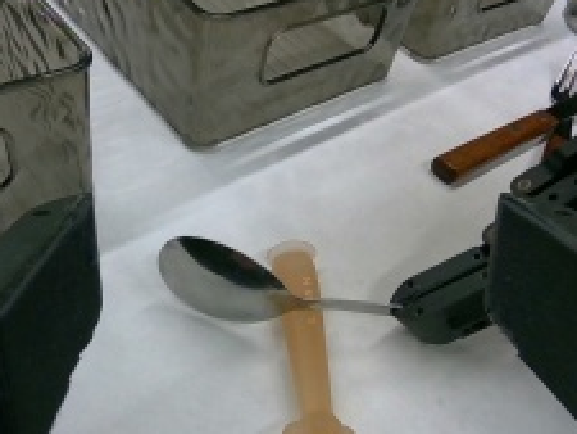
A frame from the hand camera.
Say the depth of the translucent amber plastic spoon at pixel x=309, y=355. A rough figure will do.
20 cm.
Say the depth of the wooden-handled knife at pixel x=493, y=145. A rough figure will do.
31 cm.
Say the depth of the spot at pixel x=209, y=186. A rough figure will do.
27 cm.
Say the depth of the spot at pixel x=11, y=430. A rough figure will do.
7 cm.
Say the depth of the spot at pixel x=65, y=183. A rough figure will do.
22 cm.
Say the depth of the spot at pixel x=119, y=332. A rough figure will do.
21 cm.
